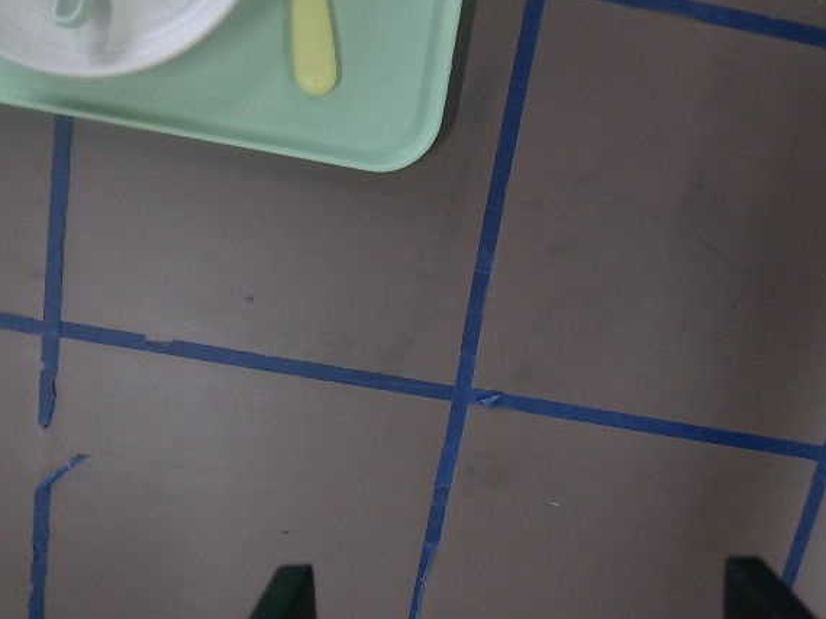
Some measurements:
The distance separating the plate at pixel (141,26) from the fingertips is 340 mm.
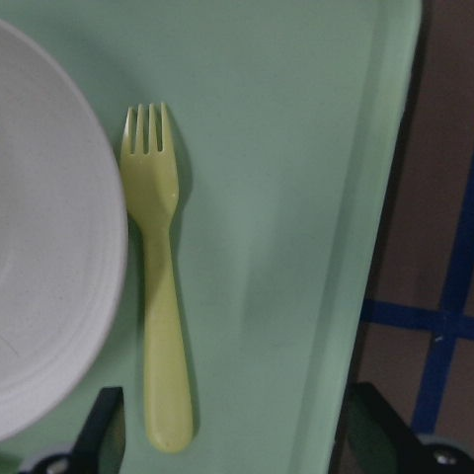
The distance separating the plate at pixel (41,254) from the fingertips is 116 mm.
